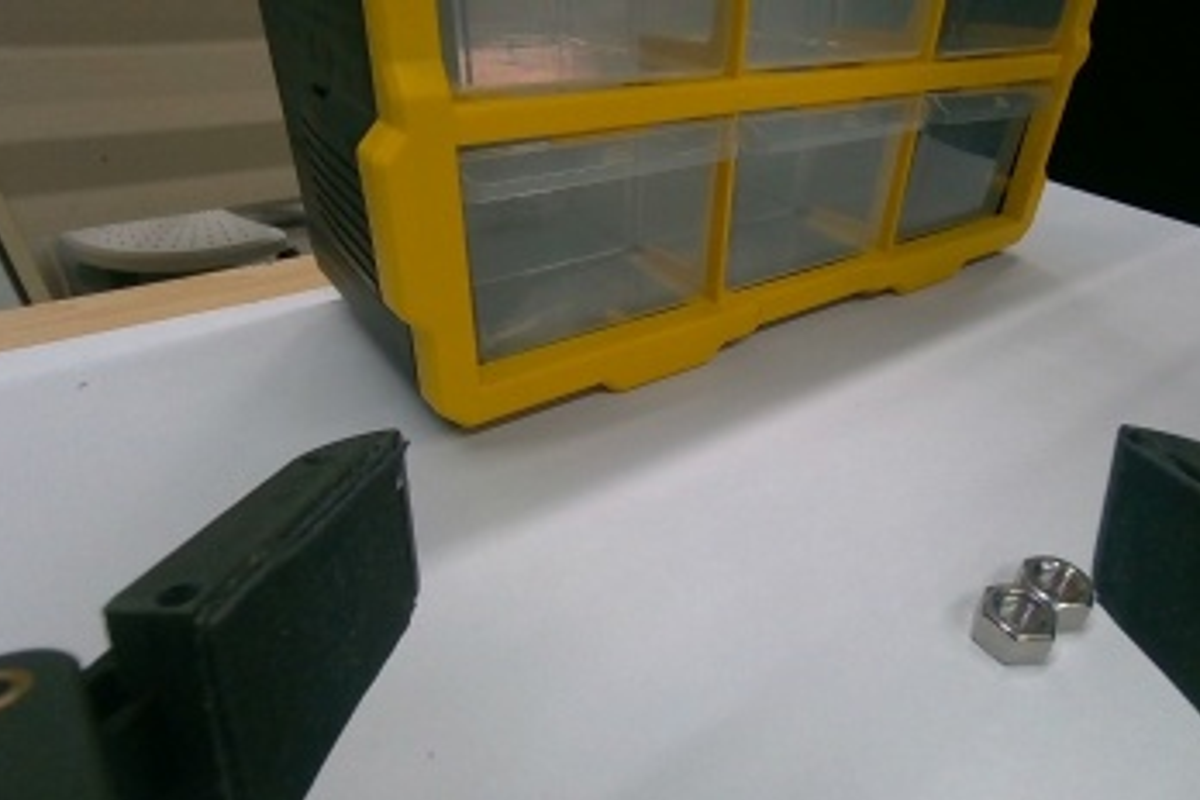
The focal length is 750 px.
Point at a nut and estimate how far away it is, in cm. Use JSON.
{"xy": [1012, 629], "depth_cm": 21.2}
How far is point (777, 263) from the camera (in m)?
0.365
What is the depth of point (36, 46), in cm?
102.8
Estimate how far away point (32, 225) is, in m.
1.132
